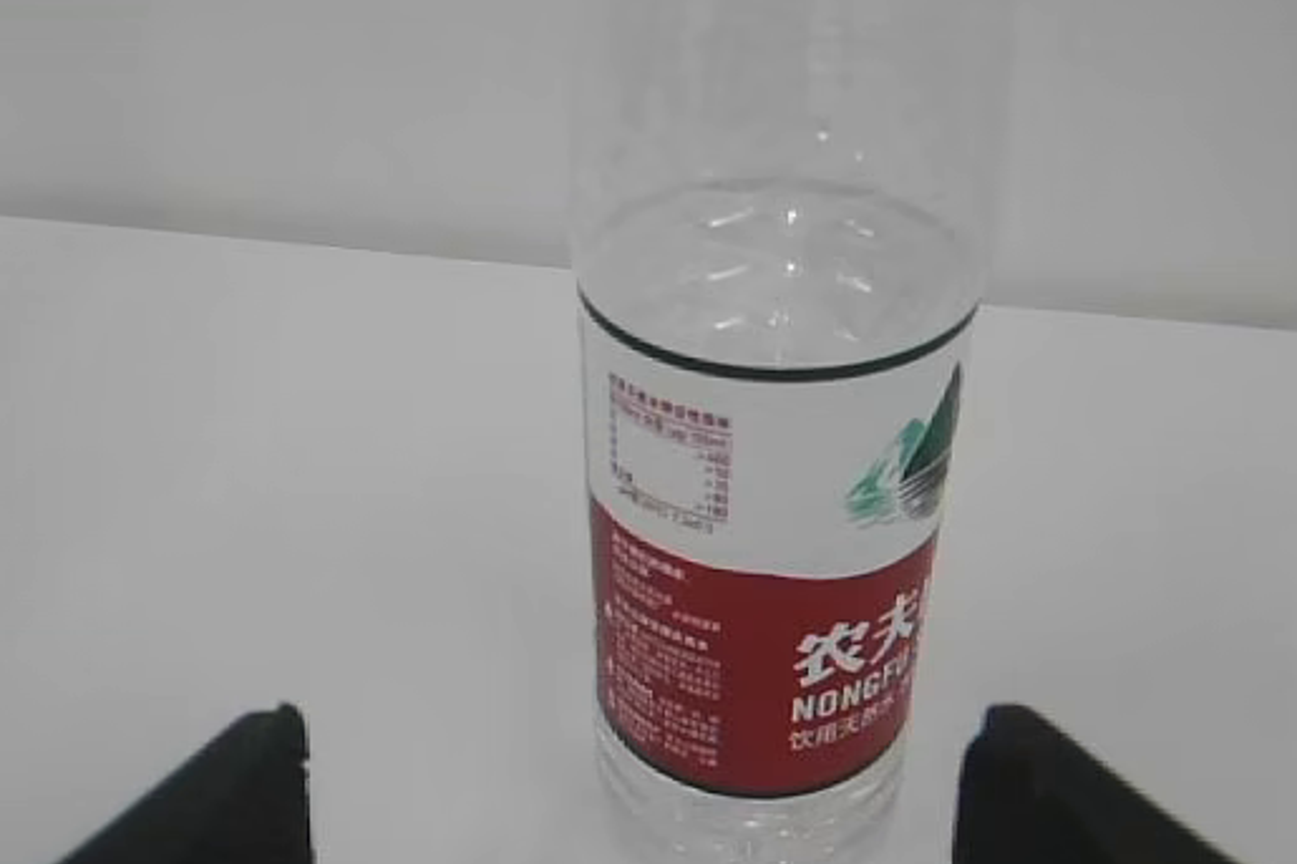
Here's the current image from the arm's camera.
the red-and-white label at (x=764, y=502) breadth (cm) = 5.5
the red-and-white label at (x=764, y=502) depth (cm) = 18.1
